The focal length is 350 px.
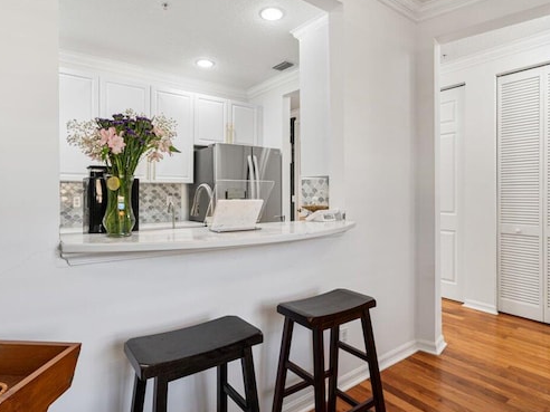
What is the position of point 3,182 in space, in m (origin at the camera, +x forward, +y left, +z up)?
(1.11, 0.86, 0.07)

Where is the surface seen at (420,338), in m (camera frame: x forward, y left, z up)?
(2.75, -1.13, -1.03)

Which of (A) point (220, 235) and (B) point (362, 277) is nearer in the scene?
(A) point (220, 235)

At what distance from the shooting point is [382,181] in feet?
8.09

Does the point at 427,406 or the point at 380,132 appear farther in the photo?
the point at 380,132

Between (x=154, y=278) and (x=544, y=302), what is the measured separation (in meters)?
3.51

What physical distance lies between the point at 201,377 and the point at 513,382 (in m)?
2.02

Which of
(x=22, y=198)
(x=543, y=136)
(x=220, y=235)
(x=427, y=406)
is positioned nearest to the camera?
(x=22, y=198)

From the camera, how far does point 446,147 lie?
3.89 m

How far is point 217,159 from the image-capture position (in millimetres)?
3649

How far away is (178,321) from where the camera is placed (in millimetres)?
1490

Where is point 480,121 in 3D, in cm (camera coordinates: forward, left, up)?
(360, -208, 86)

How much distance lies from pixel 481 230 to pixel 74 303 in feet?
12.1

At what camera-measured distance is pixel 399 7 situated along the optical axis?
2552 millimetres

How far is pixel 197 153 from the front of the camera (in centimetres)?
398

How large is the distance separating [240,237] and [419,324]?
1977mm

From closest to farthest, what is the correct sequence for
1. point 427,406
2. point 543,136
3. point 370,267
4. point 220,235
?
point 220,235 < point 427,406 < point 370,267 < point 543,136

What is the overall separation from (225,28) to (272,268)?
2068 mm

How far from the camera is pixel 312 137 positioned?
2495mm

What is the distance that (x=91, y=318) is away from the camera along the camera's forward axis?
128 cm

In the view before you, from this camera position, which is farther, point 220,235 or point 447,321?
point 447,321

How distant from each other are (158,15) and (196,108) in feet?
4.40

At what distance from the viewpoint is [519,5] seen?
90.0 inches
